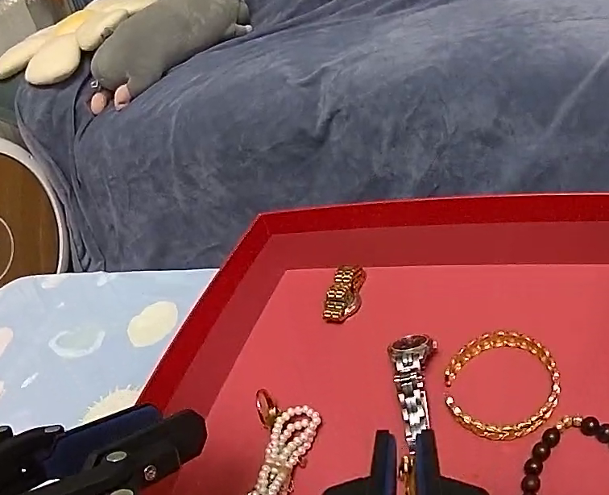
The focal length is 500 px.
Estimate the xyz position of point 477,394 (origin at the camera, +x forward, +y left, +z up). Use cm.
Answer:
(21.5, -8.0, -6.9)

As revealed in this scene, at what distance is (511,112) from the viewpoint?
2.041 feet

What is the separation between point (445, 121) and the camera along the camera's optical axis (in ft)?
2.223

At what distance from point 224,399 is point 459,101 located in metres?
0.547

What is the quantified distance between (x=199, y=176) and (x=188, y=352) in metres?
0.722

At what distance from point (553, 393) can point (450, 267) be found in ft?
0.375

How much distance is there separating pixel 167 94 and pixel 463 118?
61.1 centimetres

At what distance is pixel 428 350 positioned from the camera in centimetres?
23.7

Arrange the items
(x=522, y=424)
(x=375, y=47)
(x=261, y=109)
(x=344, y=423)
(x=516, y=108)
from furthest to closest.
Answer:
(x=261, y=109) → (x=375, y=47) → (x=516, y=108) → (x=344, y=423) → (x=522, y=424)

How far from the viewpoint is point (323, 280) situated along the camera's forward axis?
32.6 centimetres

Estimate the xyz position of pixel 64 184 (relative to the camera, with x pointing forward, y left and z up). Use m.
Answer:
(1.147, 0.610, 0.173)

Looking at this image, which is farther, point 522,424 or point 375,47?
point 375,47

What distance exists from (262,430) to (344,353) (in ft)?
0.205

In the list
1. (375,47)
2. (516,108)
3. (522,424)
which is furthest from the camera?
(375,47)

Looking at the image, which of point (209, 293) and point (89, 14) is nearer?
point (209, 293)

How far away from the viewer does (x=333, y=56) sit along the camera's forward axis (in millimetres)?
809

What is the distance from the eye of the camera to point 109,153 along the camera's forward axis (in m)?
1.038

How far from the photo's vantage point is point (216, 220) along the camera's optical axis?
3.203ft

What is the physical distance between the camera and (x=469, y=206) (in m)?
0.263

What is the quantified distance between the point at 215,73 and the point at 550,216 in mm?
821

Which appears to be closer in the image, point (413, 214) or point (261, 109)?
point (413, 214)

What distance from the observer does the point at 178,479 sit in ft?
0.787

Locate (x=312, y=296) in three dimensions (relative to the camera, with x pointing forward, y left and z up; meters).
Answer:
(0.317, -0.005, -0.031)
